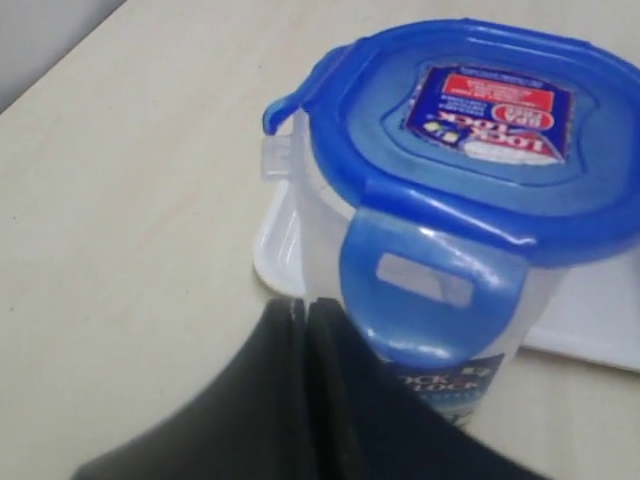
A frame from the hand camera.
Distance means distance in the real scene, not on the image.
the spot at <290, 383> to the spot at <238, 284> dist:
0.236 metres.
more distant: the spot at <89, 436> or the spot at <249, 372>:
The spot at <89, 436>.
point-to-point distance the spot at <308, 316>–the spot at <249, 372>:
0.024 metres.
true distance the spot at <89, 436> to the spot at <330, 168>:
0.201 metres.
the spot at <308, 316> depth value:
0.106 metres.
